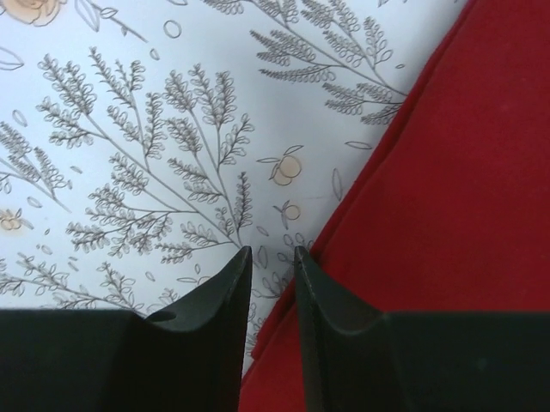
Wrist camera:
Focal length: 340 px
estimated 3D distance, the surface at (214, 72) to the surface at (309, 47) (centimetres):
3.8
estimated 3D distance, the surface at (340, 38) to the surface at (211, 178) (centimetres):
7.5
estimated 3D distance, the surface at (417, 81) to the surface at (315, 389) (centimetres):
11.5
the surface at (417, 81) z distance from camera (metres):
0.130
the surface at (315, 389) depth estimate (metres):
0.074
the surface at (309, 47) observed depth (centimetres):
12.8
